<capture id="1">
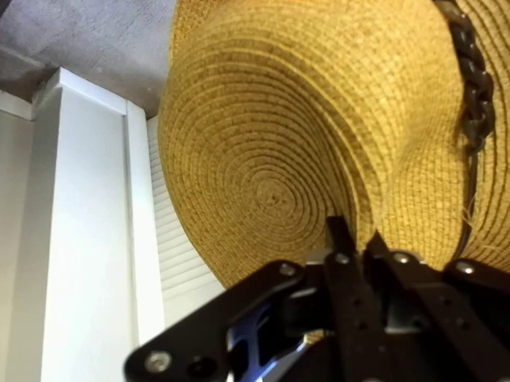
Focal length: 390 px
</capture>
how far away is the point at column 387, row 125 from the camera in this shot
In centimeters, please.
14.6
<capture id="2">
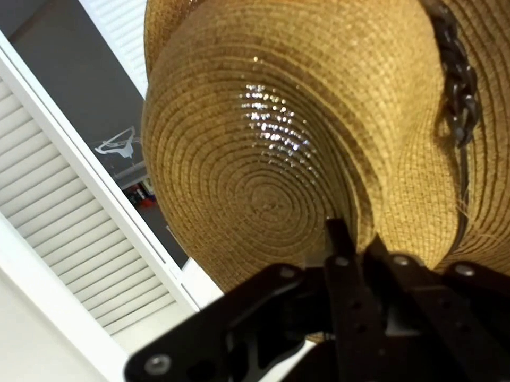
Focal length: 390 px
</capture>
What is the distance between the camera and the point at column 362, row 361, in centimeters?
7.4
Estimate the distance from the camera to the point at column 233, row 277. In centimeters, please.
19.9
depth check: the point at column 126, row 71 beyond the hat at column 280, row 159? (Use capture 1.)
Yep
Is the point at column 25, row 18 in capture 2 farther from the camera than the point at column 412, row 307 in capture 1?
Yep
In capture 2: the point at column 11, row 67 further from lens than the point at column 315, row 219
Yep
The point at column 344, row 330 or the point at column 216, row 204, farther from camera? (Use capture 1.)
point at column 216, row 204
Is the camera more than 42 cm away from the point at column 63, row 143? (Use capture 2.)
Yep
